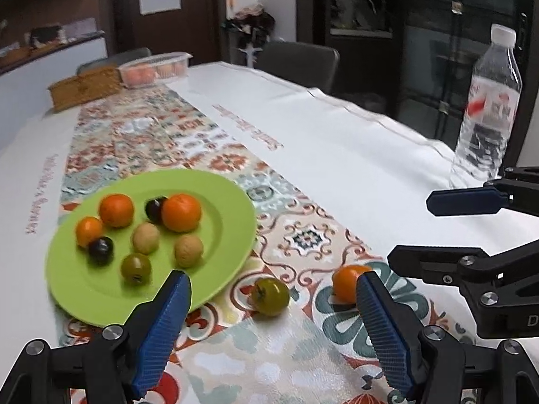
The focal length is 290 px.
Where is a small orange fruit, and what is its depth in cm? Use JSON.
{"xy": [348, 282], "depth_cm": 20.2}
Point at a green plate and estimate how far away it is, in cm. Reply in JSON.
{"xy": [225, 252], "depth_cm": 24.1}
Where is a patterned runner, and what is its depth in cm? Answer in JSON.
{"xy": [277, 361], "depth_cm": 17.6}
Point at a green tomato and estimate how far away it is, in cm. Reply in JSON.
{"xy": [271, 295], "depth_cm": 19.7}
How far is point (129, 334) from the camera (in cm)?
7.4
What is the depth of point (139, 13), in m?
1.75
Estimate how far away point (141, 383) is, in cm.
6.3
